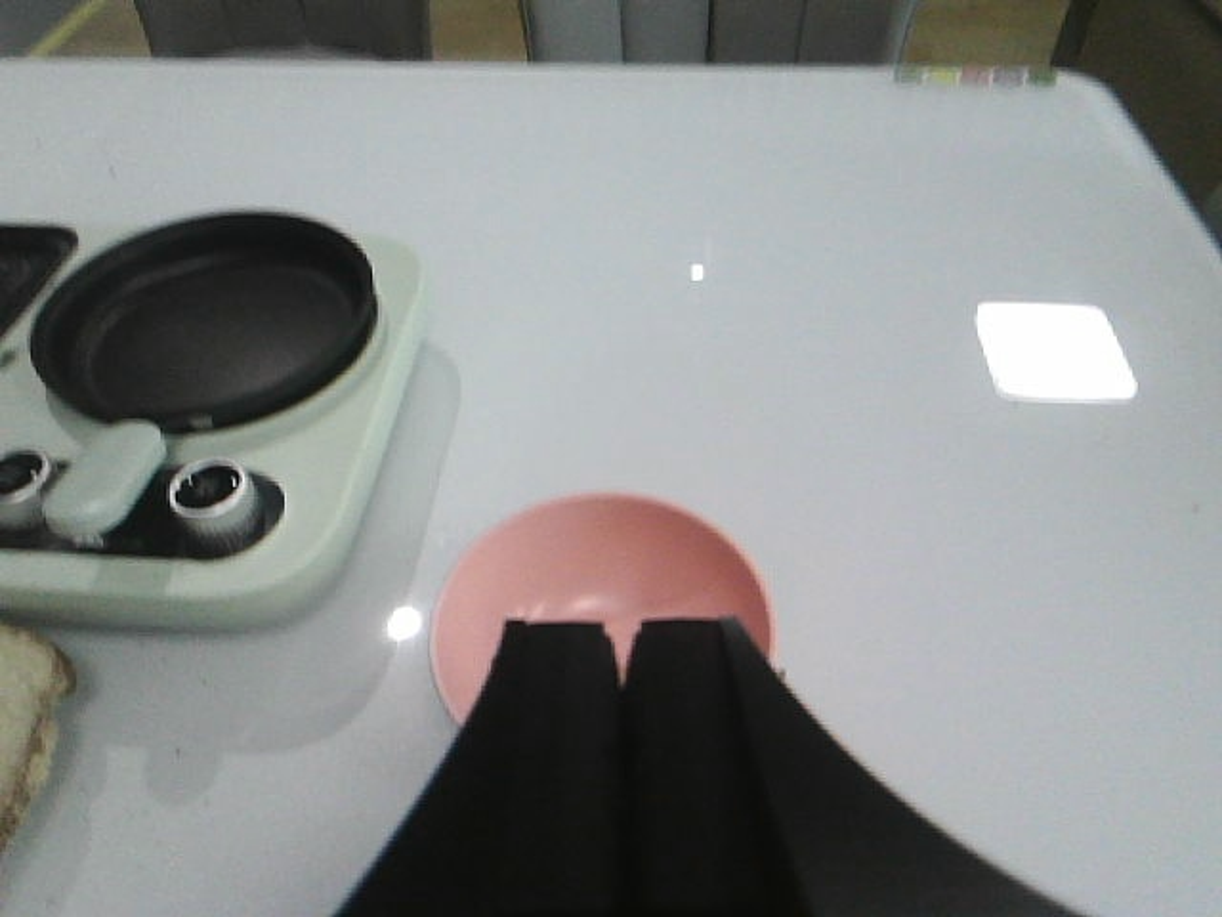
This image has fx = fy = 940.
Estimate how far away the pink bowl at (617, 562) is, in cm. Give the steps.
Real size ≈ 13.0 cm
Opposite edges: (434, 626), (746, 559)
Apparent size = sqrt((746 - 434)^2 + (626 - 559)^2) = 319 px
Distance = focal length * real size / apparent size = 940 * 13.0 / 319 = 38.3 cm
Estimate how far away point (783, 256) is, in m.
0.630
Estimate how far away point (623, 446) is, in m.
0.513
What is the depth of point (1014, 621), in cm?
43.5
